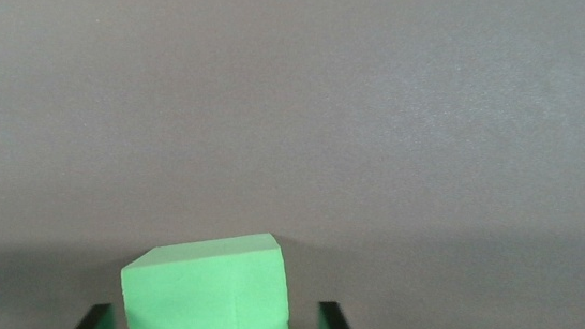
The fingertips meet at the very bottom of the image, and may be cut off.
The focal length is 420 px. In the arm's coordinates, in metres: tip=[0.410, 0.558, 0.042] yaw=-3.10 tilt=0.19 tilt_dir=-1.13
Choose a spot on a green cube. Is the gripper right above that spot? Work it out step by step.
Green cube: at (210, 328)
Going straight down, the gripper lands at: (217, 313)
Offset right in the image ~ 0.000 m
Offset up in the image ~ 0.000 m
Image right, in the arm's axes = (cos(yaw), sin(yaw)) = (cos(-3.10), sin(-3.10)) = (-0.999, -0.042)
Image up, in the arm's axes = (-sin(yaw), cos(yaw)) = (0.042, -0.999)
Move = offset right * image right + offset up * image up = 0.000 * (-0.999, -0.042) + 0.000 * (0.042, -0.999) = (0.000, 0.000) m
New position = tip + move = (0.410, 0.558) + (0.000, 0.000) = (0.410, 0.558) m
Length of the move = sqrt(0.000**2 + 0.000**2) = 0.000 m
Lined up (within 0.02 m)? 0.000 < 0.02, so yes
